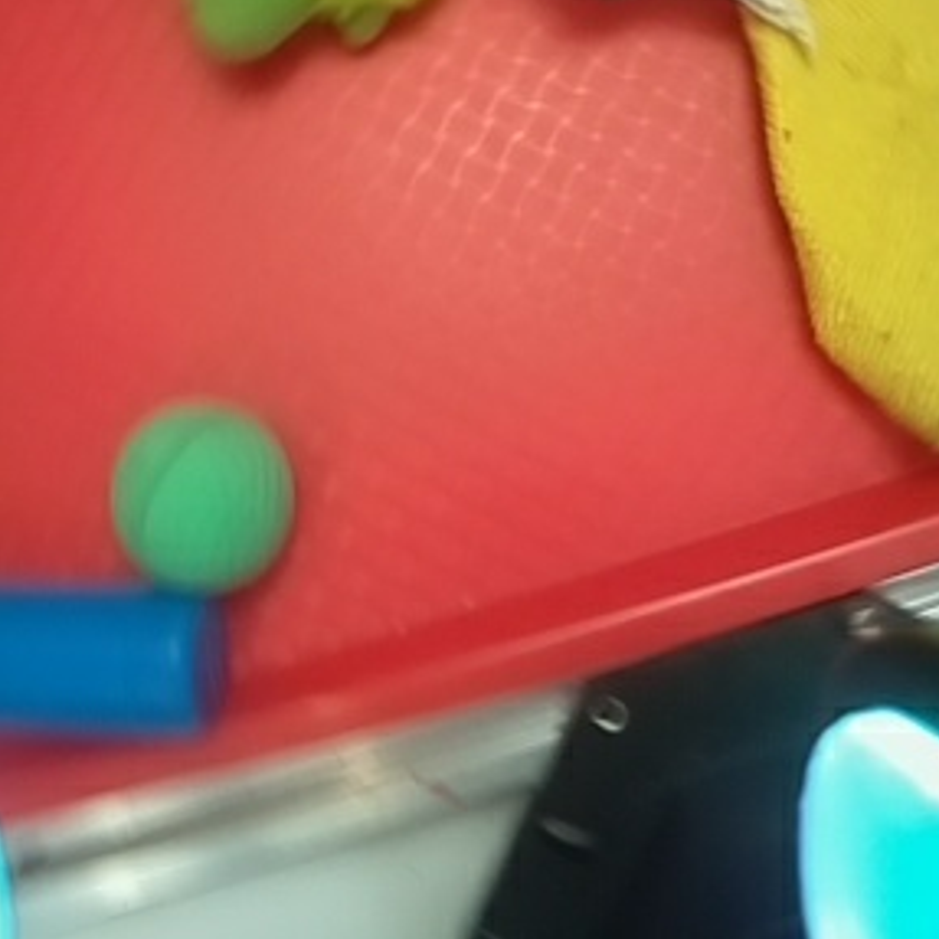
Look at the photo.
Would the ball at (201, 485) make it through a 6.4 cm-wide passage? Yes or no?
yes
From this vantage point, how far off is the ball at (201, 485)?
~22.7 cm
